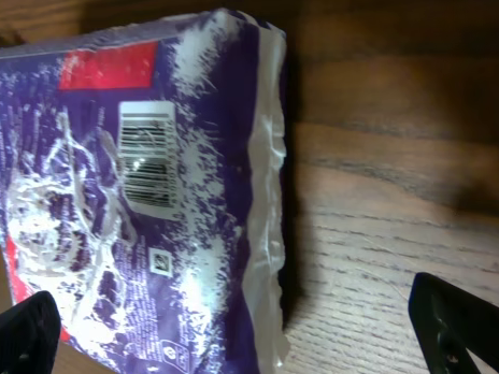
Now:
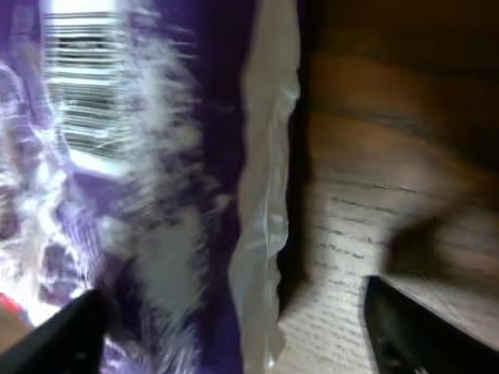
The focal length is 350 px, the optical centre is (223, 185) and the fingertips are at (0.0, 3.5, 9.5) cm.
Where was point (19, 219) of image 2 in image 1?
[90, 254]
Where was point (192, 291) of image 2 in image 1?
[218, 299]
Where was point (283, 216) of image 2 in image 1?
[280, 242]
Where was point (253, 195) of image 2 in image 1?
[257, 226]
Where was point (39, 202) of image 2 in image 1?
[103, 240]
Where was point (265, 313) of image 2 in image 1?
[271, 319]
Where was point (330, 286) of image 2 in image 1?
[323, 298]
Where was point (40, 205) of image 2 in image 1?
[103, 243]
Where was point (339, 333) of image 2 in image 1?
[334, 338]
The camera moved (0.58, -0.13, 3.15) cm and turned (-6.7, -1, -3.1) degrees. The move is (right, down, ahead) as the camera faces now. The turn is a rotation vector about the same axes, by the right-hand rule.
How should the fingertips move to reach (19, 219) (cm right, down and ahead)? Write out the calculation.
Match in image 1: (90, 254)
Lens distortion: small
Corrected for the turn = (90, 254) rotated by (6.7, 1, 3.1) degrees = (96, 205)
Parallax in x = 96 - 19 = 77 px
Pixels from centre = 96 - 223 = -127 px
Depth = (focal length * move right - pixels from centre * move ahead) / parallax = (350 * 0.58 - (-127) * 3.15) / 77 = (203 - (-400.05)) / 77 = 603.05 / 77 = 7.8 cm
Right of the camera = (x - centre x) * depth / focal length = (19 - 223) * 7.8 / 350 = -4.5 cm
Down from the camera = (y - centre y) * depth / focal length = (219 - 185) * 7.8 / 350 = 0.8 cm
Offset = (right, down, depth) - fingertips = (-4.5, 0.8, 7.8) - (0.0, 3.5, 9.5) = (-4.5, -2.7, -1.7) cm
Would closing now pinch that exact spot? no
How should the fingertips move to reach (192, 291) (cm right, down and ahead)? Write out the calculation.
Match in image 1: (218, 299)
Lens distortion: small
Corrected for the turn = (218, 299) rotated by (6.7, 1, 3.1) degrees = (219, 255)
Parallax in y = 255 - 291 = -36 px
Pixels from centre = 255 - 185 = 70 px
Depth = (focal length * move down - pixels from centre * move ahead) / parallax = (350 * (-0.13) - 70 * 3.15) / (-36) = (-45.5 - 220.5) / (-36) = -266 / (-36) = 7.4 cm
Right of the camera = (x - centre x) * depth / focal length = (192 - 223) * 7.4 / 350 = -0.7 cm
Down from the camera = (y - centre y) * depth / focal length = (291 - 185) * 7.4 / 350 = 2.2 cm
Offset = (right, down, depth) - fingertips = (-0.7, 2.2, 7.4) - (0.0, 3.5, 9.5) = (-0.7, -1.3, -2.1) cm
Would closing now pinch that exact spot? no
